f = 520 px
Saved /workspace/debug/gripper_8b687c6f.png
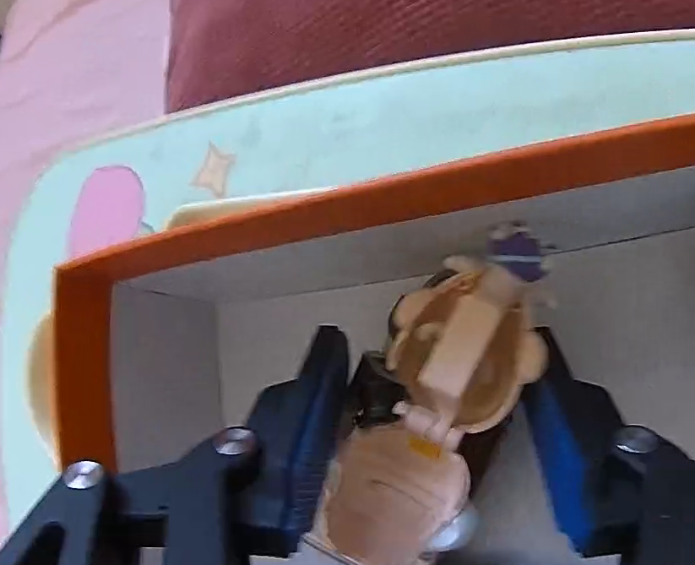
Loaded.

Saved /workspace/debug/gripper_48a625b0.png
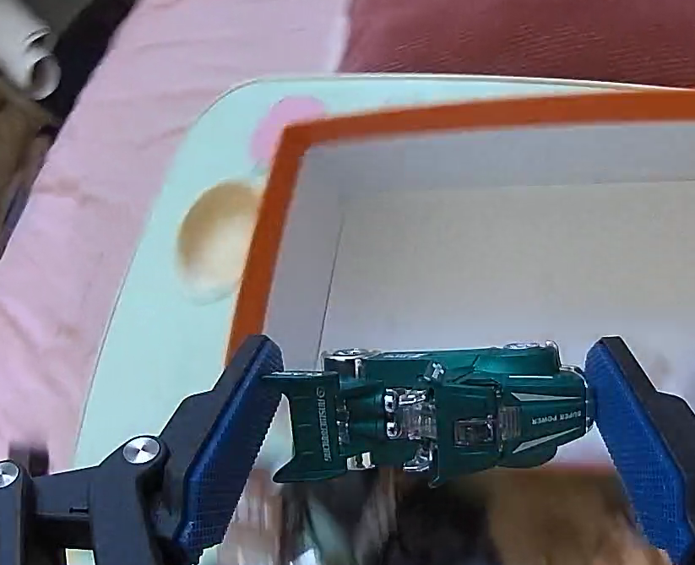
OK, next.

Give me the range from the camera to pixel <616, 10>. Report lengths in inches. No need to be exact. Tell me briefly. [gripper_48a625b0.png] Around 9 inches.
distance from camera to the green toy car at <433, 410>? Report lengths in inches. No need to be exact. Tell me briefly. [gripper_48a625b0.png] 4 inches.
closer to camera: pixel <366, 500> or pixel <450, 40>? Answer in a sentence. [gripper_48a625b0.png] I'd say pixel <366, 500>.
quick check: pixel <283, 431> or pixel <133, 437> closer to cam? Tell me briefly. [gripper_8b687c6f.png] Looks like pixel <283, 431>.
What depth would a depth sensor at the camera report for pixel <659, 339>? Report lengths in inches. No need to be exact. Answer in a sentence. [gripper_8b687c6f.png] That's 5 inches.
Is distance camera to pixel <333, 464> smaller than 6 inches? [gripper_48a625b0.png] Yep
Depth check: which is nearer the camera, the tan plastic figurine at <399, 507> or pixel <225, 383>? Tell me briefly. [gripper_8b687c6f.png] Going with the tan plastic figurine at <399, 507>.
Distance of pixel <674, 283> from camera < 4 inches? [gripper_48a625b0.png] Nope
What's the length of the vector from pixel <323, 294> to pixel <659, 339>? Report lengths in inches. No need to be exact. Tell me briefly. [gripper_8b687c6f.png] Straight line: 4 inches.
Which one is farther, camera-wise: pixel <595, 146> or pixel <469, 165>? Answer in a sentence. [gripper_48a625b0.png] Pixel <469, 165> lies farther out.
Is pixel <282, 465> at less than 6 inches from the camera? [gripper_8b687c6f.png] Yep
